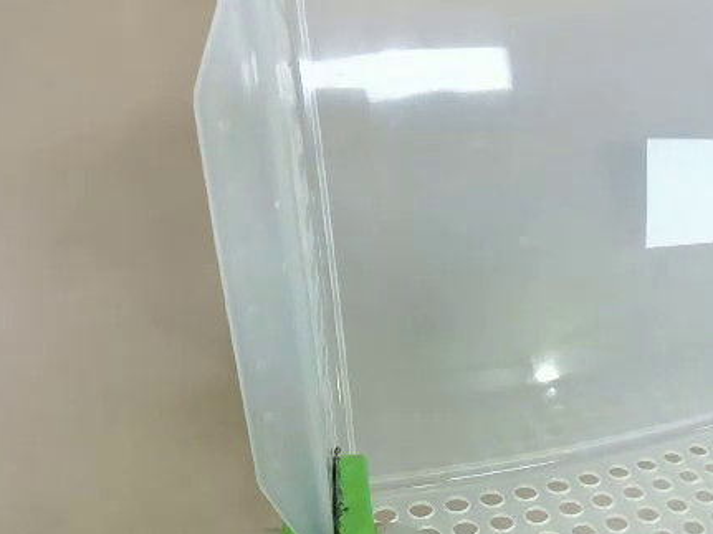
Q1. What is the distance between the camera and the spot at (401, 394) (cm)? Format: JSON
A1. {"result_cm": 20.0}

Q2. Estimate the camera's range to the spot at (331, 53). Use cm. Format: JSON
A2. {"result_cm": 17.6}

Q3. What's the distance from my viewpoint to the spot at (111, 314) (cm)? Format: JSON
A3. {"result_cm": 21.3}

